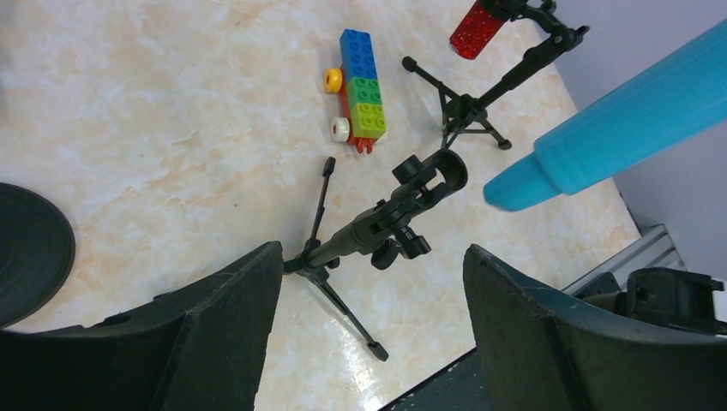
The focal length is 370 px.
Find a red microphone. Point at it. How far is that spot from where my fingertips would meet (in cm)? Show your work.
Where the fingertips would meet: pixel (369, 253), depth ≈ 14.9 cm
Red microphone: pixel (477, 27), depth ≈ 39.2 cm
Forward = object depth - fingertip depth = 39.2 - 14.9 = 24.3 cm
Right of the fingertips ≈ 11.6 cm
Down from the fingertips ≈ -20.9 cm
Total distance = √(forward² + right² + down²) = √(24.3² + 11.6² + (-20.9)²) = 34.1 cm
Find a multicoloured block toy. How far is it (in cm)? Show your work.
Location: (349, 80)
Edges: (344, 31), (361, 151)
Size in pixels = √((361 - 344)² + (151 - 31)²) = 121 px
True size ≈ 14.0 cm
Distance from the camera = focal length × true size / size in pixels = 370 × 14.0 / 121 = 42.8 cm
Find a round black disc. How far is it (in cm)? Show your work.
Location: (36, 233)
Edges: (37, 194), (37, 309)
Size in pixels = 309 - 194 = 115 px
True size ≈ 8.6 cm
Distance from the camera = focal length × true size / size in pixels = 370 × 8.6 / 115 = 27.7 cm
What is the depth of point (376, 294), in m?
0.39
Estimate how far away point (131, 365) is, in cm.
5.8
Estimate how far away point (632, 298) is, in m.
0.41
